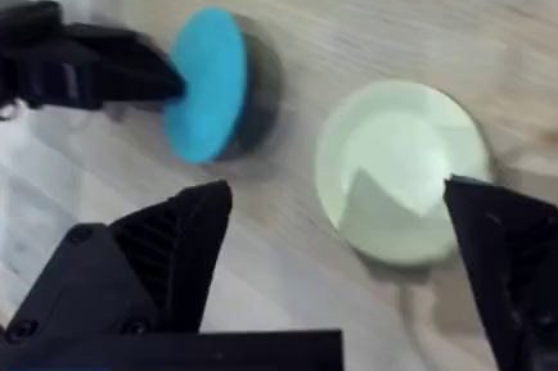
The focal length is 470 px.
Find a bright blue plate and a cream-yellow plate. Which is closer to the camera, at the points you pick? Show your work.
Bright blue plate: at (202, 114), depth ≈ 34.9 cm
Cream-yellow plate: at (401, 140), depth ≈ 30.4 cm
Compare the depths: 30.4 < 34.9
Answer: cream-yellow plate
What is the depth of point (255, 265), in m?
0.354
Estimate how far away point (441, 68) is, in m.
0.301
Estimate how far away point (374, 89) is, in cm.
31.0
